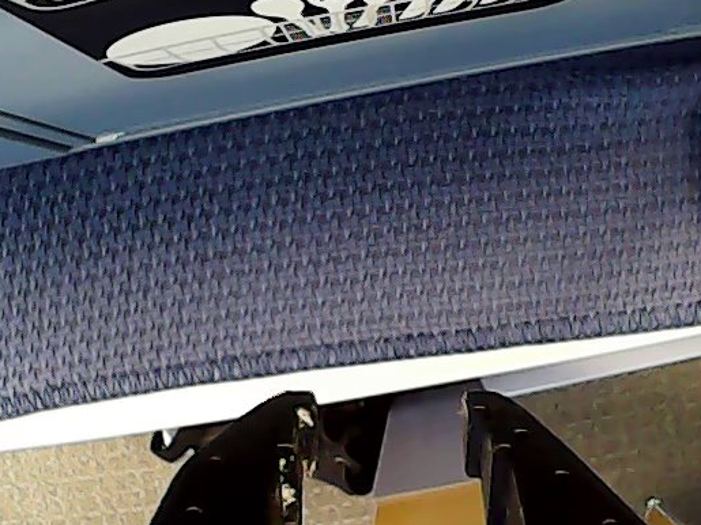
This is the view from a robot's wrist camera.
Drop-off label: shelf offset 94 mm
Give me the depth of the surface at (132, 337).
approximately 35.8 cm
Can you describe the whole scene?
A blue woven textile with a stitched edge stretches across the view on top of a white-edged surface, with a blue-grey panel bearing a black and white graphic behind it. Two dark gripper fingers reach up from the bottom, and the one on the left has worn, speckled marks. Beneath the edge there are a grey and orange-tan piece, some black parts and a textured tan floor.
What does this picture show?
A dark two-fingered gripper is held over the edge of a white surface covered by a blue woven mat, with a tan floor below.
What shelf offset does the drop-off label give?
94 mm
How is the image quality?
The picture is grainy, with some bright, washed-out areas.
